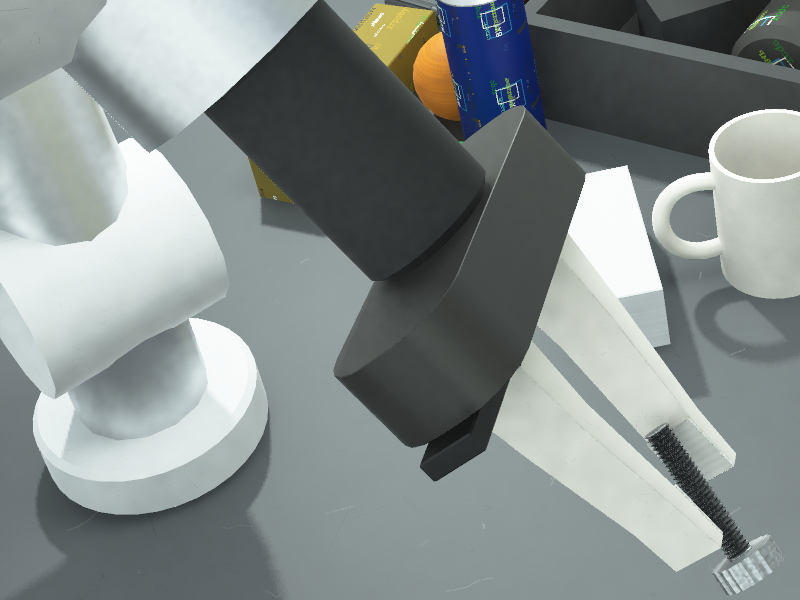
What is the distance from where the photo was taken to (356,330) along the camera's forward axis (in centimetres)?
47.1

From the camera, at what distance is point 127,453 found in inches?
40.31

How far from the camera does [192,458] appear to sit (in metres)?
1.02

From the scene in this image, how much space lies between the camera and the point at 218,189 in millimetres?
1250

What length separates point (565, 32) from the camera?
1174mm

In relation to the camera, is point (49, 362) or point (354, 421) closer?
point (49, 362)

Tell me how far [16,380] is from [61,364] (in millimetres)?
199

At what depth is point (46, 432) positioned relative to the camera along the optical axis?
105.0 centimetres

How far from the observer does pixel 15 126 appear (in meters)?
0.91

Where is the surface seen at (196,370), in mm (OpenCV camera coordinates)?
(-113, 39, 1039)

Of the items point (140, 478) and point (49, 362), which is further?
point (140, 478)

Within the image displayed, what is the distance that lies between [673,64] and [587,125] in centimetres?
9.7

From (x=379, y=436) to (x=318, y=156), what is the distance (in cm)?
59.7

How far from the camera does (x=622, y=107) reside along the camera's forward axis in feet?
3.90

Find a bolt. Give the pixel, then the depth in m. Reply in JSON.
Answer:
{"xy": [740, 552], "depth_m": 0.514}

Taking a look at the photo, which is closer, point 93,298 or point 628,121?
point 93,298

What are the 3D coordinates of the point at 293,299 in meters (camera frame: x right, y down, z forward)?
(-0.065, 0.000, 1.149)

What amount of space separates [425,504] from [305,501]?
6.8 cm
